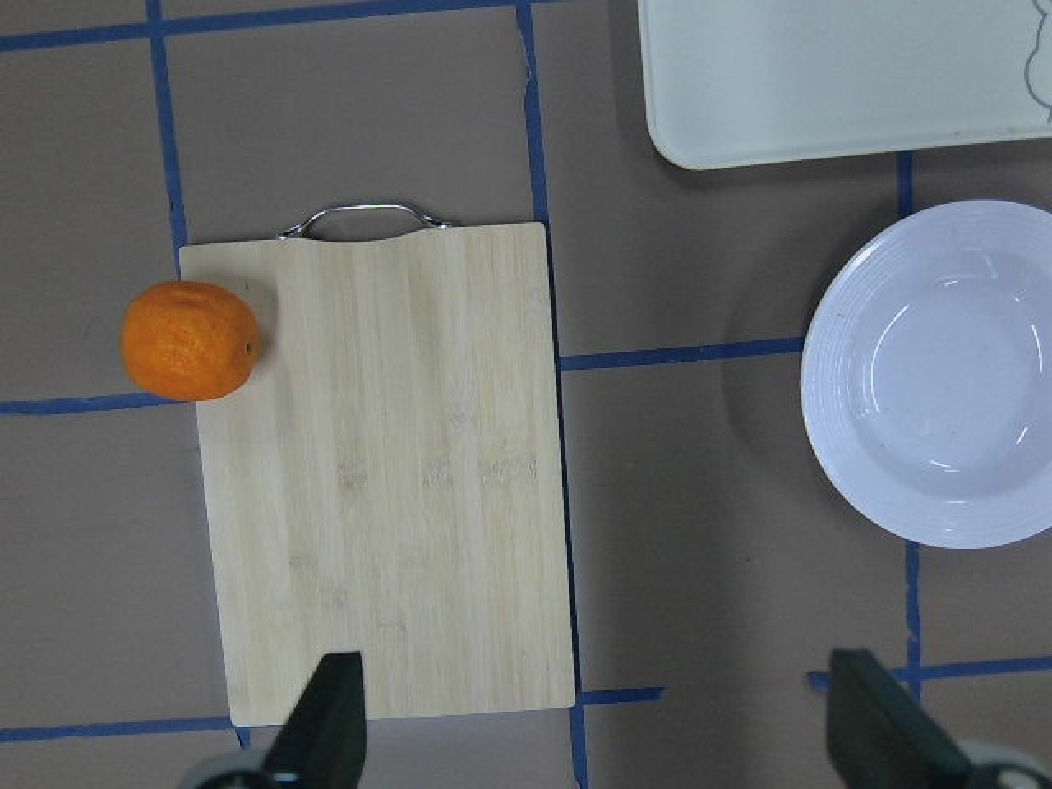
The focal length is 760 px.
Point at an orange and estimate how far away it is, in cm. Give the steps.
Pixel: (191, 336)
Endpoints: (189, 281), (189, 400)
Size in the image = 400 - 281 = 119 px
Physical size: about 7.0 cm
Distance = focal length * physical size / size in the image = 760 * 7.0 / 119 = 44.7 cm
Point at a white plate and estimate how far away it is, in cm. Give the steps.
Pixel: (926, 373)
Endpoints: (926, 211), (926, 543)
Size in the image = 543 - 211 = 332 px
Physical size: about 21.4 cm
Distance = focal length * physical size / size in the image = 760 * 21.4 / 332 = 49.0 cm
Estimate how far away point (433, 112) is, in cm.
49.9
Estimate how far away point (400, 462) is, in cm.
51.6
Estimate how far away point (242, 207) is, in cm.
50.6
